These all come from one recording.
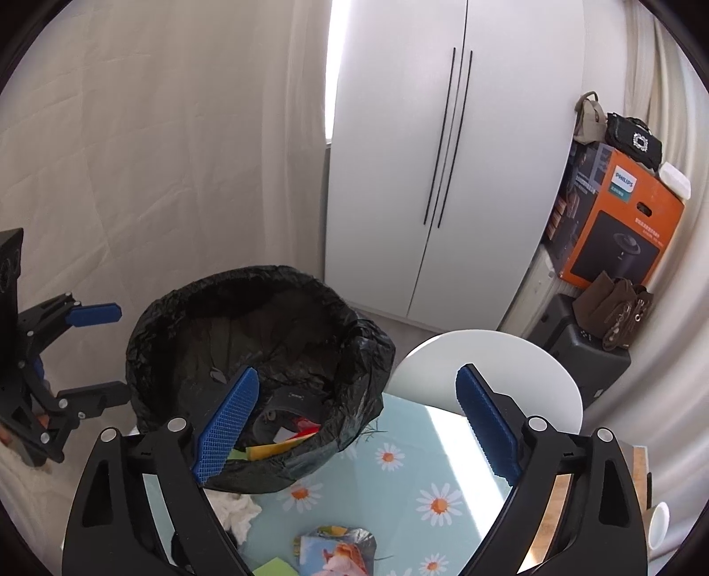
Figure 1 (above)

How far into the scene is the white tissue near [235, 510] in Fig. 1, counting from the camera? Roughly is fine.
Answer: About 22 centimeters from the camera.
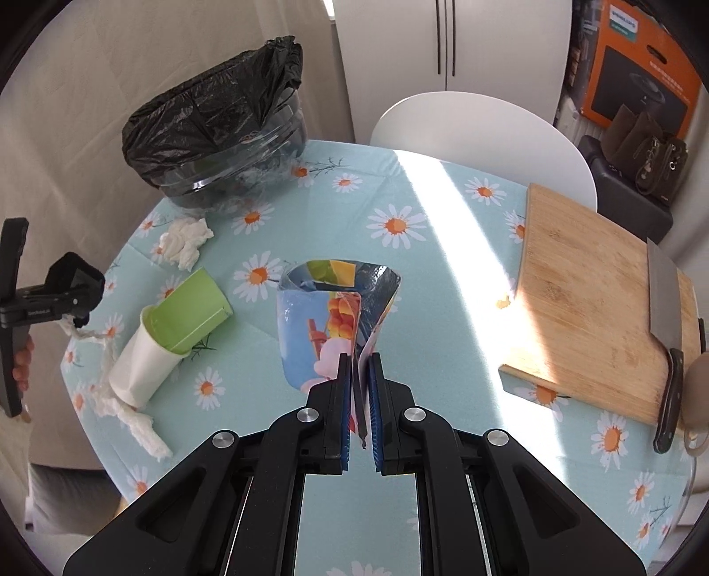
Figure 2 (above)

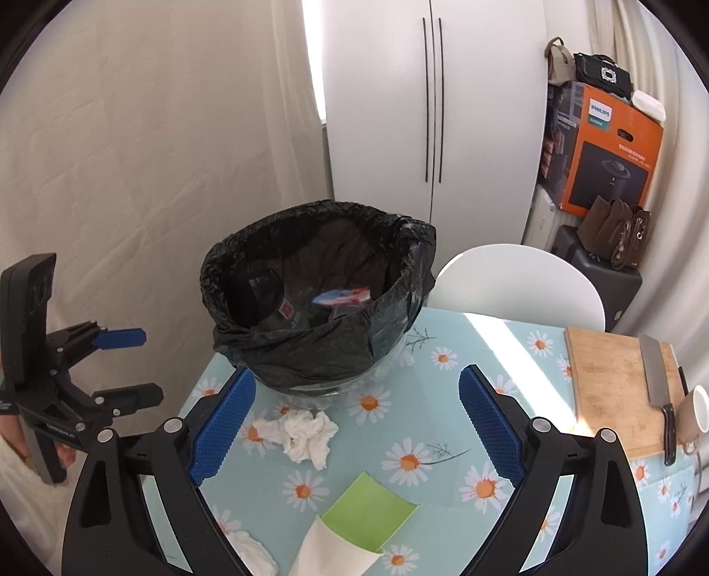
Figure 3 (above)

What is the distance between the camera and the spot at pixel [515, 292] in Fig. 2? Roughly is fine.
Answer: 23 centimeters, roughly.
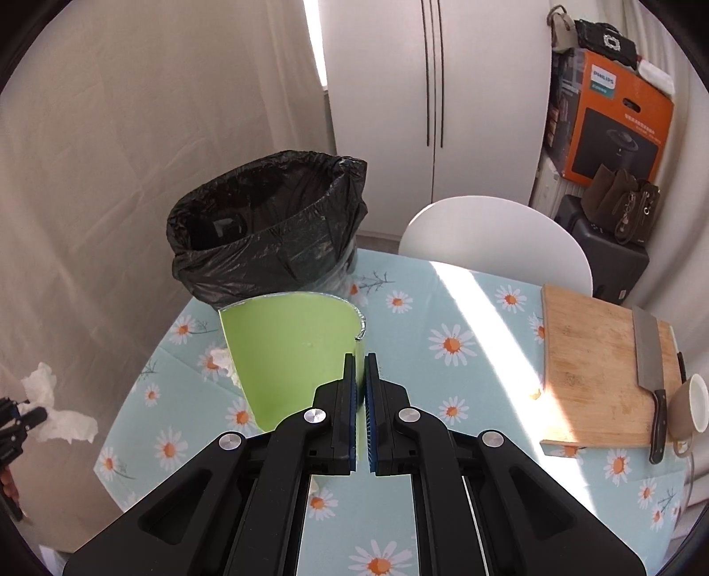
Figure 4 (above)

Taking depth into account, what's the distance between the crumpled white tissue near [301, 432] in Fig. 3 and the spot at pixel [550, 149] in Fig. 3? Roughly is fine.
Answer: approx 131 centimeters
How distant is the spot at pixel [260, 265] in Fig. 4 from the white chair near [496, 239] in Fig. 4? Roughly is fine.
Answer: Estimated: 40 centimeters.
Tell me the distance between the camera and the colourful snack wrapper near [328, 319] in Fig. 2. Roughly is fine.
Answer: I'd say 12 centimeters.
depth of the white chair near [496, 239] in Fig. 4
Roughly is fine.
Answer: Looks like 44 centimeters.
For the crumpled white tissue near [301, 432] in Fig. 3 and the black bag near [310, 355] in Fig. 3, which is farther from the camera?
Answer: Probably the crumpled white tissue.
